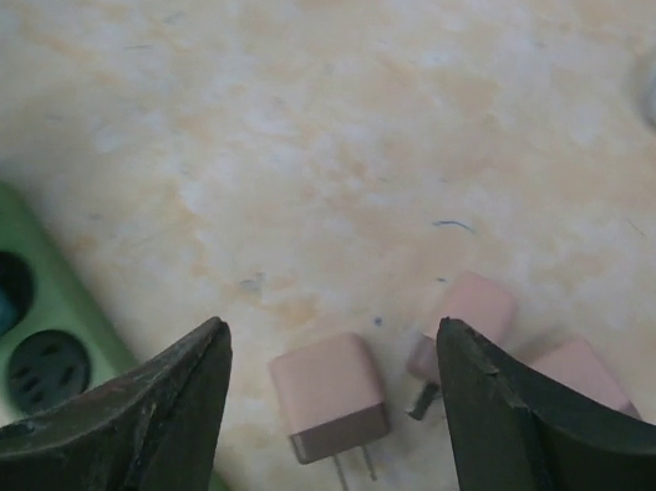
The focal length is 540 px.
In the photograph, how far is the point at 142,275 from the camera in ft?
0.87

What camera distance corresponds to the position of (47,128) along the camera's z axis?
287 mm

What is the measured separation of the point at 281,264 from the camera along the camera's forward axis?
26.0 cm

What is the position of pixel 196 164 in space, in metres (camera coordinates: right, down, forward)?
(-0.066, -0.041, 0.275)

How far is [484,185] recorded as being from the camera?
0.854 ft

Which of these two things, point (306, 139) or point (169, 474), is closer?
point (169, 474)

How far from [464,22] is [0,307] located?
25.6 cm

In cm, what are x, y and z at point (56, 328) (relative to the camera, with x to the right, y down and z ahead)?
(-11.4, 3.5, 23.1)

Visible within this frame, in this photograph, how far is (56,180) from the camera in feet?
0.92

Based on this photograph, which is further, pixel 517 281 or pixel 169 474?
pixel 517 281

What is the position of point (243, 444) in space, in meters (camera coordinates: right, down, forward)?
(-0.038, 0.089, 0.241)

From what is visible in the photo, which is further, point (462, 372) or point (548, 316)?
point (548, 316)

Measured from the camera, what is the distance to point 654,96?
242 millimetres

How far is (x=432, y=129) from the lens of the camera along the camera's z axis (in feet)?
0.89

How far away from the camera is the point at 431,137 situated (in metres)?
0.27

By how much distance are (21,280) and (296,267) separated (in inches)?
4.69

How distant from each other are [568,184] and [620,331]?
0.241 feet

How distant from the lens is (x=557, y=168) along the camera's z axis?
0.26 meters

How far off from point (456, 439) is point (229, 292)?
15.7cm

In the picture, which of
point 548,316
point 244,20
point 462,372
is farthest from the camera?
point 244,20

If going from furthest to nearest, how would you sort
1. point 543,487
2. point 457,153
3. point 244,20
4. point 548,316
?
point 244,20 > point 457,153 > point 548,316 > point 543,487

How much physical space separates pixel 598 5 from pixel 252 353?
0.25 meters
